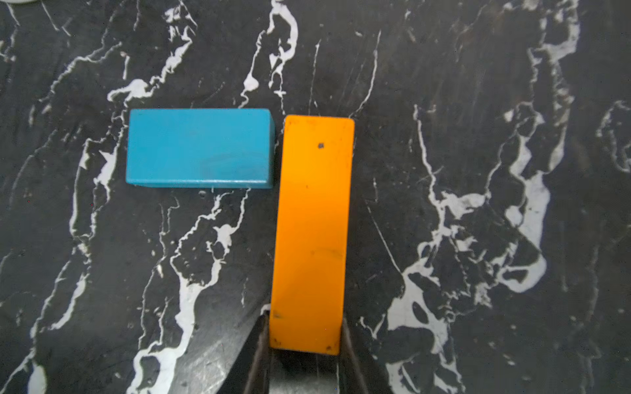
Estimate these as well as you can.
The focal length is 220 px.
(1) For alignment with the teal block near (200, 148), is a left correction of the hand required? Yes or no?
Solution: Yes
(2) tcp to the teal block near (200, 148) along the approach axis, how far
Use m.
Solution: The teal block near (200, 148): 0.025 meters.
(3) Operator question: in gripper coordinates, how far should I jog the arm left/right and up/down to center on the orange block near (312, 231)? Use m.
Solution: Shift 0.001 meters right and 0.042 meters up.
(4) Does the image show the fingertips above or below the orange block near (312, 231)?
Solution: In the image, the fingertips are below the orange block near (312, 231).
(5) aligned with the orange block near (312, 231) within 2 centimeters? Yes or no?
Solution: No
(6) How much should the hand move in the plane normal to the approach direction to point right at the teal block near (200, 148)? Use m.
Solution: It's 0.044 meters left and 0.065 meters up.
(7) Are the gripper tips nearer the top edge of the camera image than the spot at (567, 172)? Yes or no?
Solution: No.
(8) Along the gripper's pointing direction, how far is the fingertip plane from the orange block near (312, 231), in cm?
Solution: Still 0.5 centimeters.
